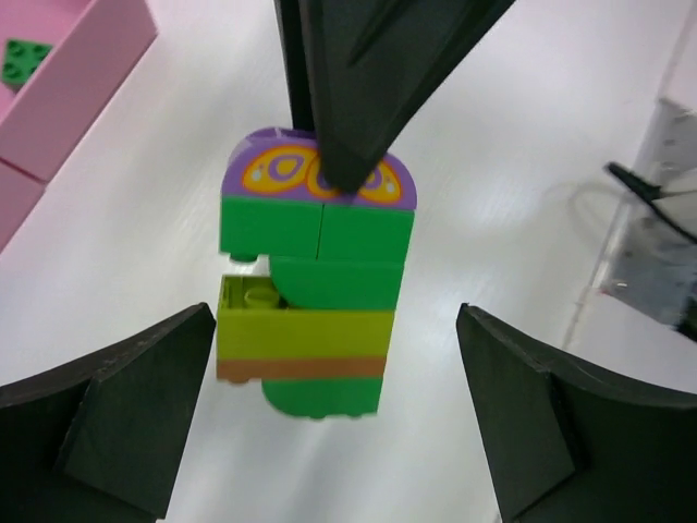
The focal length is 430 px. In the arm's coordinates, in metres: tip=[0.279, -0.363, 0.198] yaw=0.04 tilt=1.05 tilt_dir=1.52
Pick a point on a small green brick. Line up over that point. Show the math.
Small green brick: at (22, 60)
Where the gripper would land: (333, 314)
Error right in the image ≈ -0.201 m
Error up in the image ≈ 0.184 m
Image right, in the arm's axes = (cos(yaw), sin(yaw)) = (cos(0.04), sin(0.04)) = (0.999, 0.040)
Image up, in the arm's axes = (-sin(yaw), cos(yaw)) = (-0.040, 0.999)
Move = error right × image right + error up × image up = -0.201 × (0.999, 0.040) + 0.184 × (-0.040, 0.999) = (-0.208, 0.176) m
Target = tip + move = (0.279, -0.363) + (-0.208, 0.176) = (0.071, -0.187) m
Distance to move = √((-0.208)² + 0.176²) = 0.272 m
Already lined up (within 0.02 m)? 0.272 ≥ 0.02, so no
